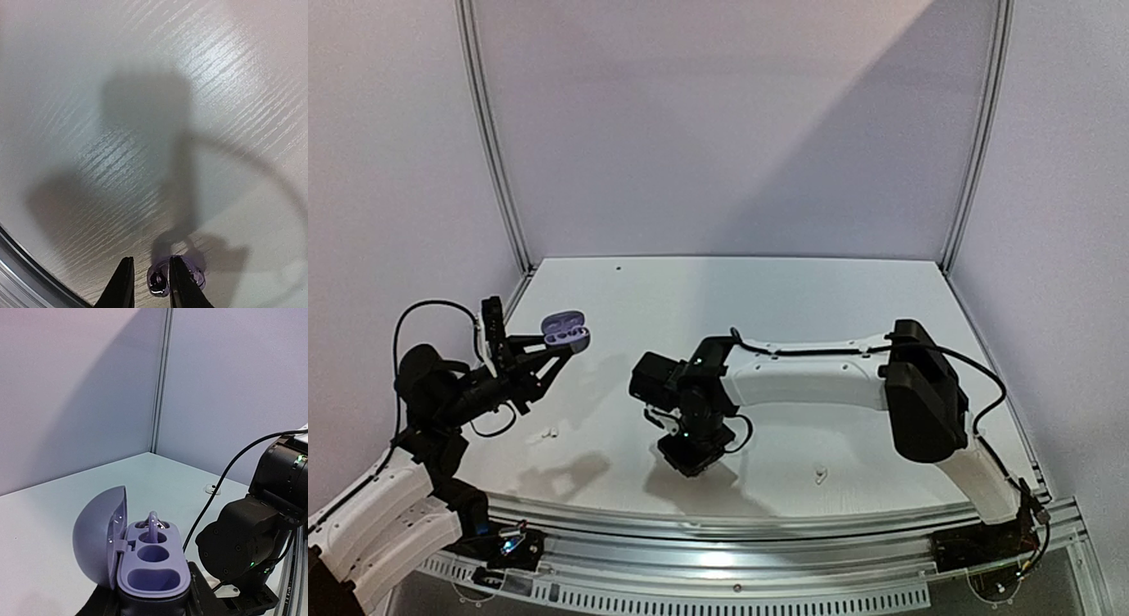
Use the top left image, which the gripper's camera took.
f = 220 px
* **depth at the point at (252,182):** 8.8 cm
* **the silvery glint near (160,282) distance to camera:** 9.9 cm
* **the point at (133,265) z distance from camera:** 9.2 cm
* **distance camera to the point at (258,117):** 8.0 cm
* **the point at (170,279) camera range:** 8.4 cm
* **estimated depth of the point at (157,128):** 8.7 cm
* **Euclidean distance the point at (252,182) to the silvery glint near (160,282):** 6.7 cm
